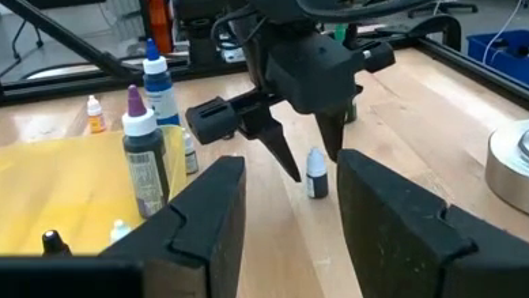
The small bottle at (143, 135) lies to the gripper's left.
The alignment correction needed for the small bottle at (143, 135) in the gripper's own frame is 10 cm to the left and 10 cm down.
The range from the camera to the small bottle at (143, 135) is 35 cm.
